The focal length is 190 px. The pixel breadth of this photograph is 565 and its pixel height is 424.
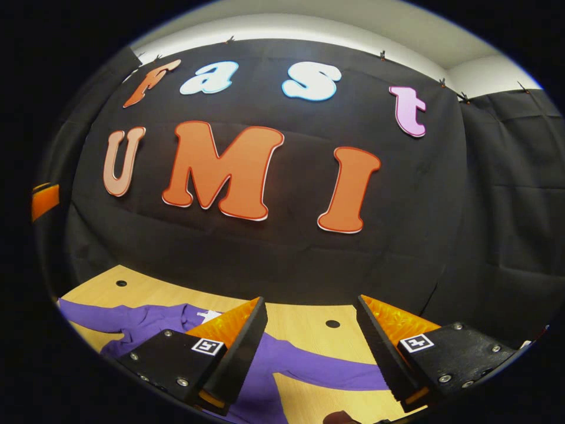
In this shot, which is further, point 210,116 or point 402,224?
point 402,224

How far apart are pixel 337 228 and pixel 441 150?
563 millimetres

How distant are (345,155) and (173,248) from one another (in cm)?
67.0

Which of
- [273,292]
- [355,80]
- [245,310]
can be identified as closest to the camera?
[245,310]

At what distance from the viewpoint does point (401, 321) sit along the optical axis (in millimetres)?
78

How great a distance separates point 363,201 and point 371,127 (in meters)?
0.276

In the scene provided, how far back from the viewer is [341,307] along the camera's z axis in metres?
0.684

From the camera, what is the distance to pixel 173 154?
19.82 inches

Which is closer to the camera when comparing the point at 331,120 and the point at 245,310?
the point at 245,310

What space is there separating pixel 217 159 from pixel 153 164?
25.0cm

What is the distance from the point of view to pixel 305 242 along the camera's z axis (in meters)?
0.587

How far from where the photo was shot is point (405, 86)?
46.5 cm

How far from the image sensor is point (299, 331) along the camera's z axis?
500mm

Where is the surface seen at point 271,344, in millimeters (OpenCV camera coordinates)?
(-47, 424, 415)

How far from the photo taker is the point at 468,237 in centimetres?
51.9

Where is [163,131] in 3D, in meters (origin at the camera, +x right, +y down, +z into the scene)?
(-0.412, -0.306, 0.487)

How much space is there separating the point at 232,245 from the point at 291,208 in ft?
0.775

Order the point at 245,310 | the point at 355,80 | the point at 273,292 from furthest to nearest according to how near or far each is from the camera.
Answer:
the point at 273,292 → the point at 355,80 → the point at 245,310

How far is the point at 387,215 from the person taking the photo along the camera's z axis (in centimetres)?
56.4

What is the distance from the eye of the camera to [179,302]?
0.538 m

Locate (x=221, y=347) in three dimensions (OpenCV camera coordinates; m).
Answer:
(-0.032, 0.071, 0.064)

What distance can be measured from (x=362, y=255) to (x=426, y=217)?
30.4cm

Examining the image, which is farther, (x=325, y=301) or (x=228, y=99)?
(x=325, y=301)
